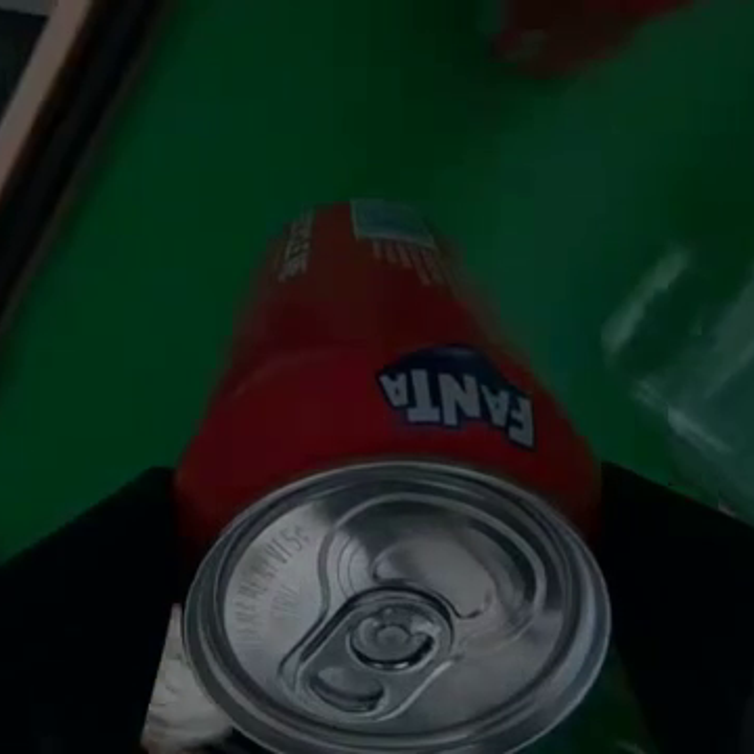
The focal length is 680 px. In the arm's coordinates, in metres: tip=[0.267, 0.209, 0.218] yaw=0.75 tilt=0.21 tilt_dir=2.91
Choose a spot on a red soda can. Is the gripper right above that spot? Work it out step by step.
Red soda can: at (388, 549)
Where the gripper would land: (367, 501)
Error right in the image ≈ 0.003 m
Error up in the image ≈ 0.003 m
Image right, in the arm's axes = (cos(yaw), sin(yaw)) = (cos(0.75), sin(0.75)) = (0.732, 0.682)
Image up, in the arm's axes = (-sin(yaw), cos(yaw)) = (-0.682, 0.732)
Move = error right · image right + error up · image up = 0.003 · (0.732, 0.682) + 0.003 · (-0.682, 0.732) = (0.000, 0.004) m
Goal = tip + move = (0.267, 0.209) + (0.000, 0.004) = (0.267, 0.213) m
Distance to move = √(0.000² + 0.004²) = 0.004 m
Lined up (within 0.02 m)? 0.004 < 0.02, so yes
